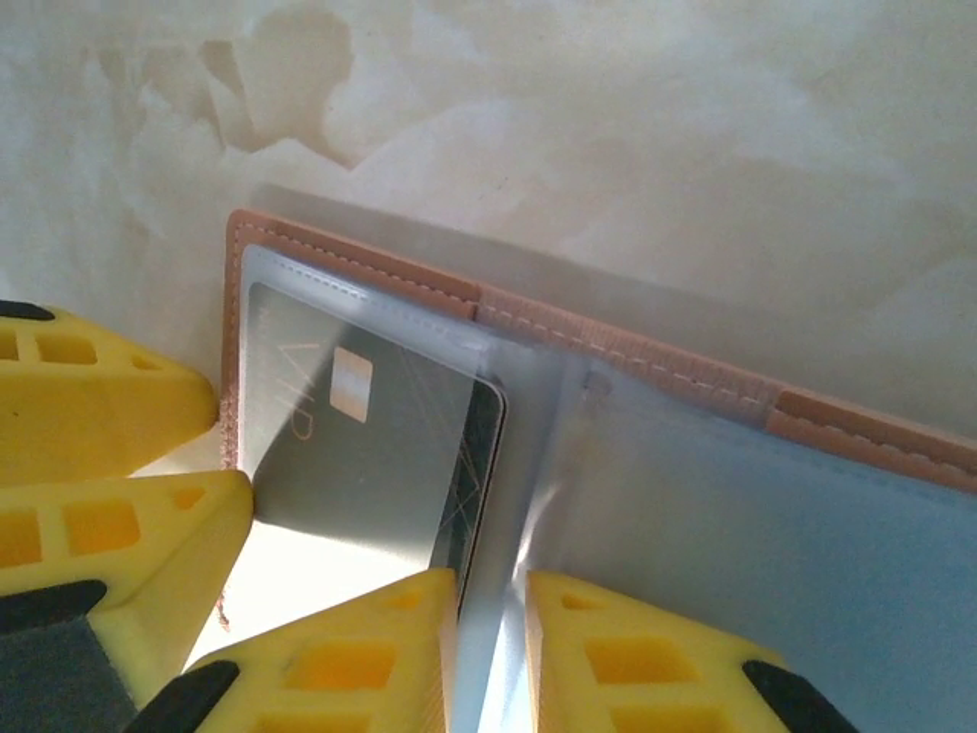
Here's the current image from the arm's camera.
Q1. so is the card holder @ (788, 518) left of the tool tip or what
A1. No

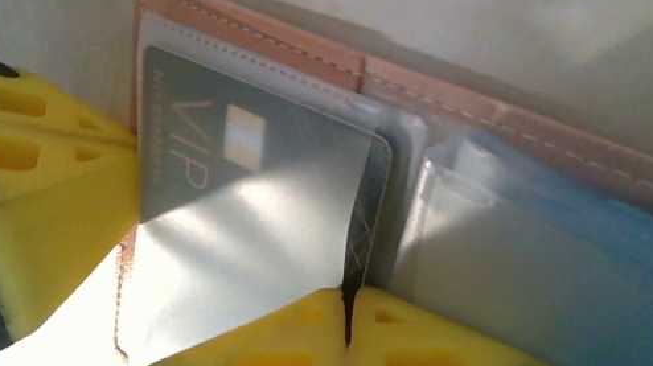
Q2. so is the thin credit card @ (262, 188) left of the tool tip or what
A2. Yes

